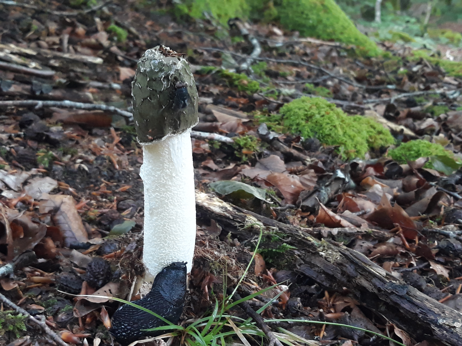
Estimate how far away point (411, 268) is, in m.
0.307
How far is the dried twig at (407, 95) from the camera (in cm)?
75.0
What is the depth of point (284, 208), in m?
0.358
